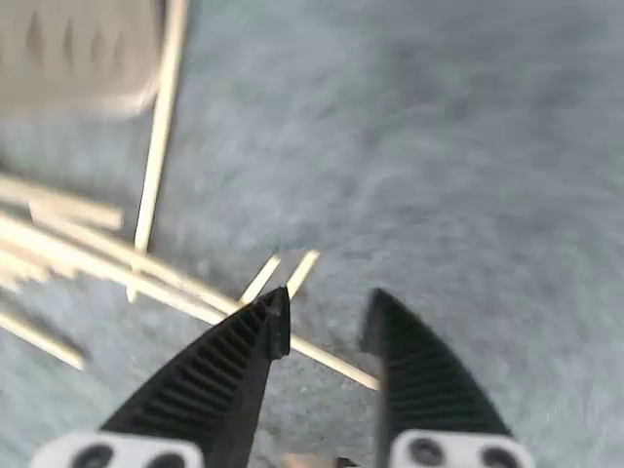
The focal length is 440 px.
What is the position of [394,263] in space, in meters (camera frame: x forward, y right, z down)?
(0.211, 0.041, 0.016)

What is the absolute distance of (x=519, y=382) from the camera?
0.229 metres

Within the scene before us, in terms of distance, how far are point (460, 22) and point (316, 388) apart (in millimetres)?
186

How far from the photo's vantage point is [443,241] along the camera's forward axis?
0.676 feet

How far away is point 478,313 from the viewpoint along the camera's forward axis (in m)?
0.218

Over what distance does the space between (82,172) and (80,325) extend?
84 mm

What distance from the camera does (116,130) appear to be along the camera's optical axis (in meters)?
0.197

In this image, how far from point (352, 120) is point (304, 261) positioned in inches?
2.73

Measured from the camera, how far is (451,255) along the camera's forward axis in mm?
208

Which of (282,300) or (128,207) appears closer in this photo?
(282,300)

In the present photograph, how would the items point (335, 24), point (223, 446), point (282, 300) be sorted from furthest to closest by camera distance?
point (335, 24)
point (282, 300)
point (223, 446)

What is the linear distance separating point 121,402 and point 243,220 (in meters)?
0.134

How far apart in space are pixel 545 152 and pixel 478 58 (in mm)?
50

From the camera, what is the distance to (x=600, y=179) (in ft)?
0.628

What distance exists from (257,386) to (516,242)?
5.84 inches

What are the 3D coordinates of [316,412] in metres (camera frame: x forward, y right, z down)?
(0.243, 0.004, 0.100)

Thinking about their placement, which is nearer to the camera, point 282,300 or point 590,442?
point 282,300

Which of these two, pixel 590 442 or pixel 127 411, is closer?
pixel 127 411

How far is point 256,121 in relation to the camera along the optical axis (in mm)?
192

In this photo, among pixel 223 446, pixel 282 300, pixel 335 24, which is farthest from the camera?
pixel 335 24

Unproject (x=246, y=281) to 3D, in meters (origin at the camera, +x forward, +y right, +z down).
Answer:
(0.219, -0.031, 0.026)

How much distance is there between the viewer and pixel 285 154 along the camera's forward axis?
0.644 feet

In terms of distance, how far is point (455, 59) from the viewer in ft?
0.586
